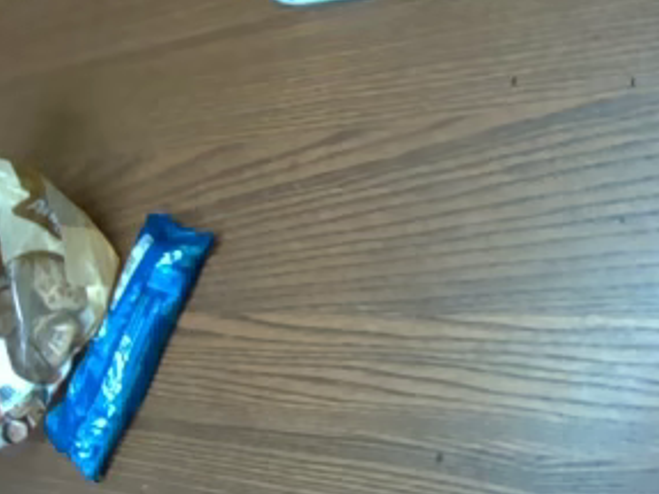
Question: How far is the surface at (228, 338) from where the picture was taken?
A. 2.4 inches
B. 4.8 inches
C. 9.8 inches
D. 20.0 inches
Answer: D. 20.0 inches

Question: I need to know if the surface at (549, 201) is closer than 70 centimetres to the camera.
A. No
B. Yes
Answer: B. Yes

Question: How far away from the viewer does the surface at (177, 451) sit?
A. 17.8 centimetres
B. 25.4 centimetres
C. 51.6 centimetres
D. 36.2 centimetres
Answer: C. 51.6 centimetres

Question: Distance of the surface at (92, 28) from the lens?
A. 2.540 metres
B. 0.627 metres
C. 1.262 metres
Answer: B. 0.627 metres

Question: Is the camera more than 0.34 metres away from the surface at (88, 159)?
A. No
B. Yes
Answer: B. Yes

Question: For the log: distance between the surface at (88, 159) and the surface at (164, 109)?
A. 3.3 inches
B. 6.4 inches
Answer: A. 3.3 inches

